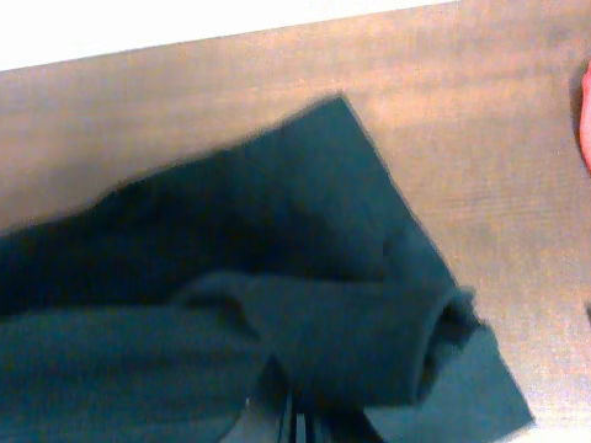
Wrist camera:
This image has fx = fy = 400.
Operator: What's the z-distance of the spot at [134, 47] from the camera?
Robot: 18.6 in.
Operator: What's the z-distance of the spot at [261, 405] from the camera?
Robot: 2.5 in.
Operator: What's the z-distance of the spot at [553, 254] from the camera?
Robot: 12.6 in.
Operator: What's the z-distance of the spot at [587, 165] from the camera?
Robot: 13.3 in.
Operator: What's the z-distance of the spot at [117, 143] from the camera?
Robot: 17.0 in.
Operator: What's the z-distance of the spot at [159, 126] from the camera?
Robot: 16.9 in.
